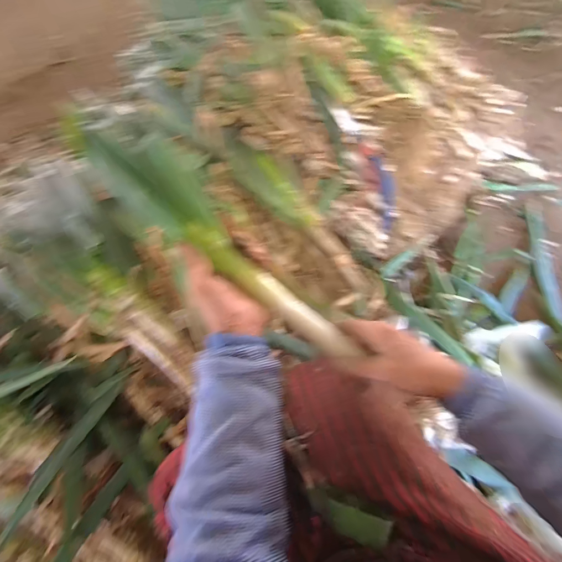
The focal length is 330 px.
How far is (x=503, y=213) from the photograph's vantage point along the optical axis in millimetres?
1001

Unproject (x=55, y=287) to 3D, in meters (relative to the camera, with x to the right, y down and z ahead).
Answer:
(-0.462, 0.013, 0.673)

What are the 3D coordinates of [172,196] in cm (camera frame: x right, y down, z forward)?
(-13.5, -10.5, 40.9)

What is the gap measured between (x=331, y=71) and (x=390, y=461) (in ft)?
2.53

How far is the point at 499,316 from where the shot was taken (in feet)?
2.76

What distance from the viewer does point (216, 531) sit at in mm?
301

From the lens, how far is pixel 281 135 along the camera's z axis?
75.7 cm

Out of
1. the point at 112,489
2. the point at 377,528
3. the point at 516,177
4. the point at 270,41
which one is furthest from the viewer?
the point at 516,177

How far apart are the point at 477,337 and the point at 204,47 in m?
0.98

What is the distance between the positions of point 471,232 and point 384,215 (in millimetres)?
406

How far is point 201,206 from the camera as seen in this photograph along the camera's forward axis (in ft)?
1.37

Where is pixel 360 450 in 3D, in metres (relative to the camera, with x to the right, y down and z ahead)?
(0.097, 0.205, 0.397)

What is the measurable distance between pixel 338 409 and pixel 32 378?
58.7 centimetres

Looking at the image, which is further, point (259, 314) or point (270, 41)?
point (270, 41)

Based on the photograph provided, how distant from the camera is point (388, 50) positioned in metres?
0.90

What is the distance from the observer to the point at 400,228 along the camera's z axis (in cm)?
81.6

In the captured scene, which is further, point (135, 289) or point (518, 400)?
point (135, 289)

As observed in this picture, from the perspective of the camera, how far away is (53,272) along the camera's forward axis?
2.219 ft

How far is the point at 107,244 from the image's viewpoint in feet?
2.28

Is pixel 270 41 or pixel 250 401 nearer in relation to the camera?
pixel 250 401

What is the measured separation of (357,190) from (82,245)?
630mm

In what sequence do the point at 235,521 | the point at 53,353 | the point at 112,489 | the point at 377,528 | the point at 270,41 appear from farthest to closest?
the point at 270,41 → the point at 53,353 → the point at 112,489 → the point at 377,528 → the point at 235,521

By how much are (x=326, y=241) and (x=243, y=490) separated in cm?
53.5
